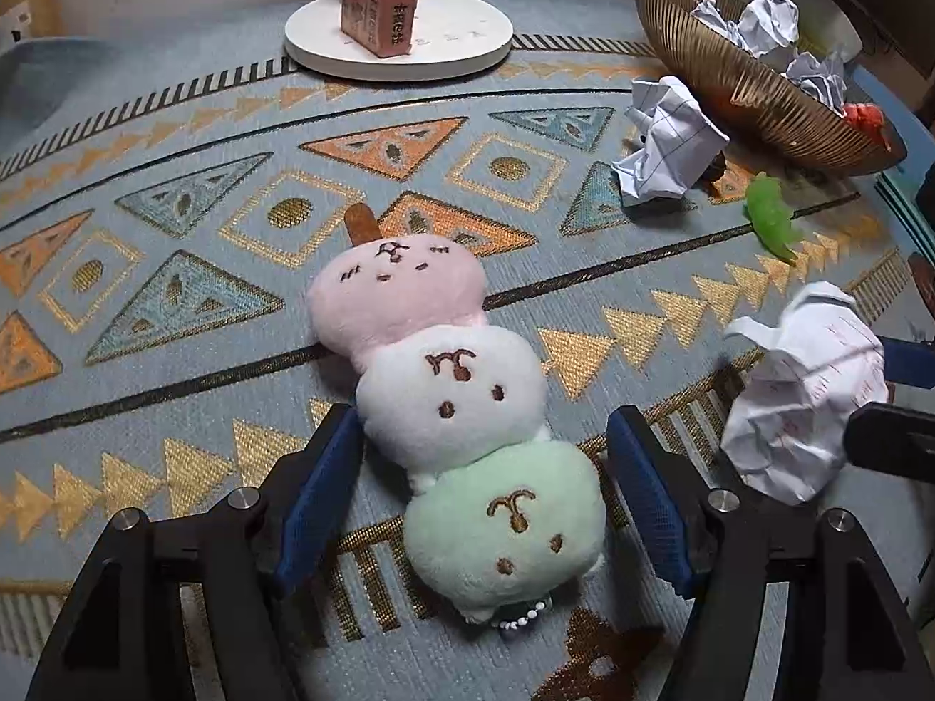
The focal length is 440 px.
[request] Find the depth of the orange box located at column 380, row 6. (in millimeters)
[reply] Somewhere near 188 mm.
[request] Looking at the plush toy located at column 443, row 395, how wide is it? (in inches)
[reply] The plush toy located at column 443, row 395: about 1.9 in.
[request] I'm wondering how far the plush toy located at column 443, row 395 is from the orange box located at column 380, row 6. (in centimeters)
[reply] That's roughly 20.0 cm.
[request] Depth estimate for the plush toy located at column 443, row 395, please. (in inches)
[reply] Maybe 3.9 in.
